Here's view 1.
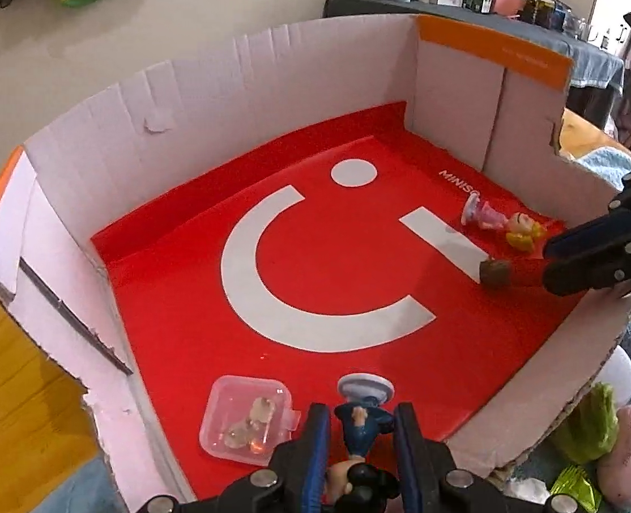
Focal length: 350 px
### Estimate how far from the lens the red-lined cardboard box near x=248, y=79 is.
0.194 m.

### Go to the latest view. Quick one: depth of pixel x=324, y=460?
0.085 m.

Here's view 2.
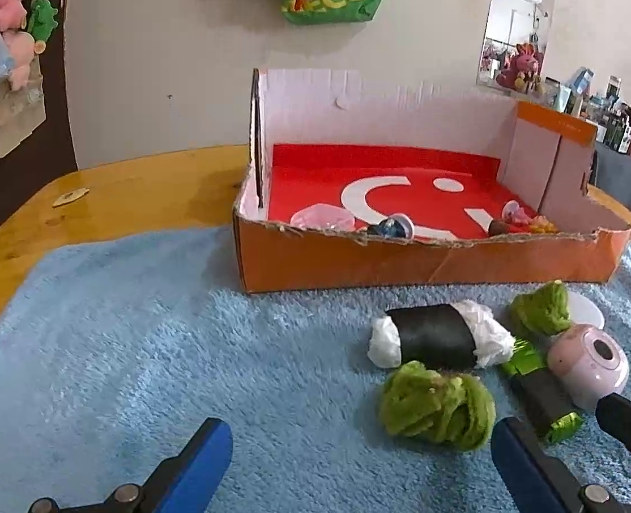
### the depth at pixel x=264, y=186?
0.293 m.

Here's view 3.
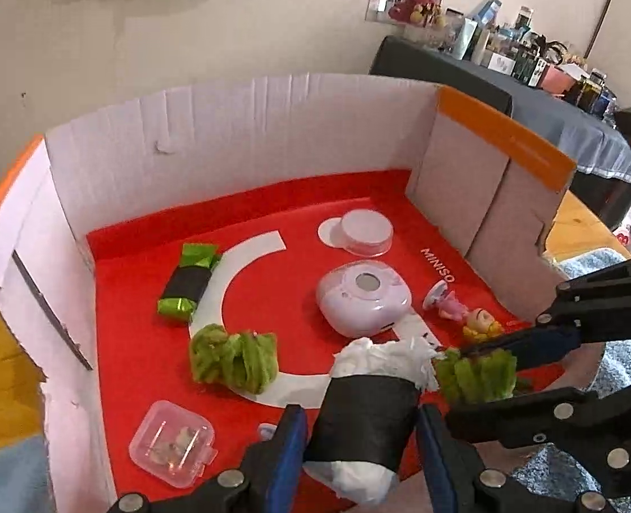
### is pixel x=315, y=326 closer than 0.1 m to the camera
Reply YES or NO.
NO.

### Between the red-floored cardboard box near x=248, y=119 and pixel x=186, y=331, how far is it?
0.133 m.

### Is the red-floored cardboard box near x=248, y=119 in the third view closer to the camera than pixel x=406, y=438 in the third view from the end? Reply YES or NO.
NO.

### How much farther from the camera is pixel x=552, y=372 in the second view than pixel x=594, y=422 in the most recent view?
0.059 m.

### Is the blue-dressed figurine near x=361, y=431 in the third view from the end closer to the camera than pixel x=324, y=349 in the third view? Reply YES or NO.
YES.

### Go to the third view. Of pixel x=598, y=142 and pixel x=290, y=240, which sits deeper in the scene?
Pixel x=598, y=142.

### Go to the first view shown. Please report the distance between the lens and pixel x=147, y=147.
0.181 m.

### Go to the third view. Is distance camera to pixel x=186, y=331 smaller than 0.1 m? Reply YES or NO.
NO.

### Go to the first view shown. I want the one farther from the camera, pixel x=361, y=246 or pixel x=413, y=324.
Pixel x=361, y=246.

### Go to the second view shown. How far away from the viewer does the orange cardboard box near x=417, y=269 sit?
0.180 m.

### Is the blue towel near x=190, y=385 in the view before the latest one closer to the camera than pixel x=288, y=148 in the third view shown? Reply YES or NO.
YES.

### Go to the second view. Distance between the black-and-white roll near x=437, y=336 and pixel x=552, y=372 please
0.062 m.

